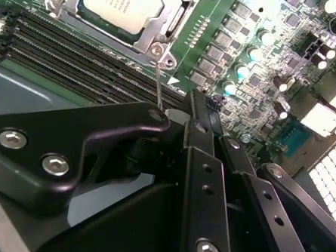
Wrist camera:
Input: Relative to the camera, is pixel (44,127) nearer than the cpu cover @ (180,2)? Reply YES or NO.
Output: YES
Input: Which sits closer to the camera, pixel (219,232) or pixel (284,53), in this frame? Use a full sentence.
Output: Of pixel (219,232) and pixel (284,53), the one in front from the camera's view is pixel (219,232).
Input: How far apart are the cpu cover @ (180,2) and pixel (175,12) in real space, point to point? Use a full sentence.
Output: Measured in 3D, the distance from the cpu cover @ (180,2) to pixel (175,12) is 0.6 centimetres.
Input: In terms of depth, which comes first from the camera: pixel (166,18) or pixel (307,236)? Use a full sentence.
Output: Of pixel (166,18) and pixel (307,236), the lower depth value goes to pixel (307,236).
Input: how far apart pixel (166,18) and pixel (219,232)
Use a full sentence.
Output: The actual distance between pixel (166,18) and pixel (219,232) is close to 14.9 centimetres.
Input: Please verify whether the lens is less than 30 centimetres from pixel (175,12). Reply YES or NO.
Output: YES
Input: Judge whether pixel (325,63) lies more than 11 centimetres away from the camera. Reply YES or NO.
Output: YES
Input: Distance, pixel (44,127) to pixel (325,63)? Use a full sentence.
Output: Measured point to point, pixel (44,127) and pixel (325,63) are 17.9 centimetres apart.
